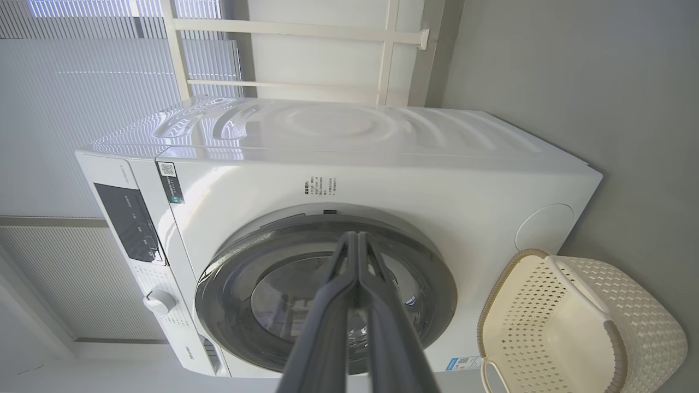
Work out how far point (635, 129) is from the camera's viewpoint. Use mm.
381 millimeters
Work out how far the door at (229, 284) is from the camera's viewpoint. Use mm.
428 millimeters
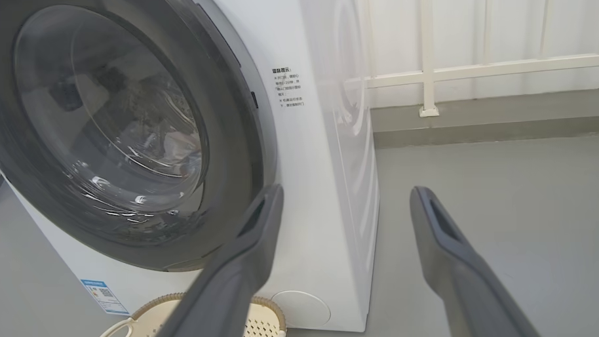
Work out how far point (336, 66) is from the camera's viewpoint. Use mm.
442 millimeters
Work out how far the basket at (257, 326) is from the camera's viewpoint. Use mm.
540 millimeters
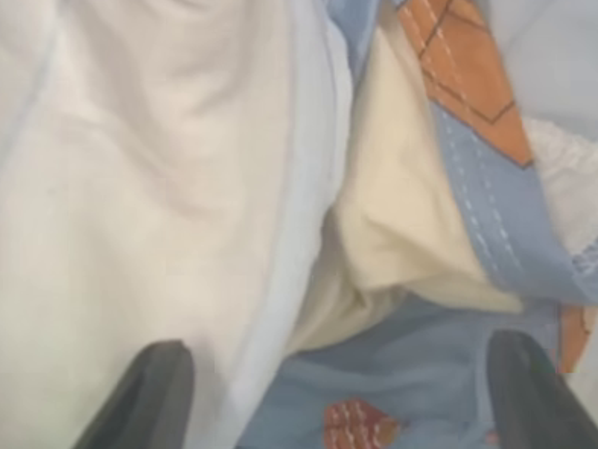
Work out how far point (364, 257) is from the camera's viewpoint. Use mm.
107 millimeters
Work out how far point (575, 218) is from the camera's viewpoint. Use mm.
106 millimeters
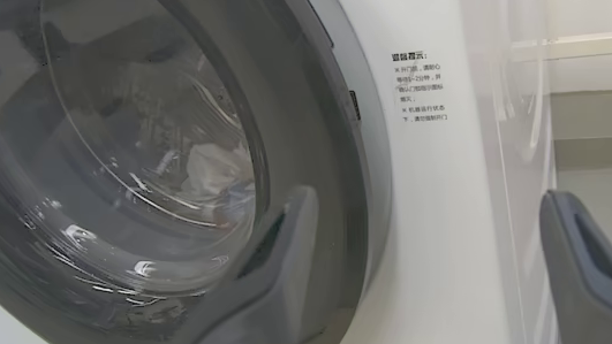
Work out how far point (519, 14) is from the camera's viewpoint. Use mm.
475 millimeters
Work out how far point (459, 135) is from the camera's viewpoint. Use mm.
343 millimeters
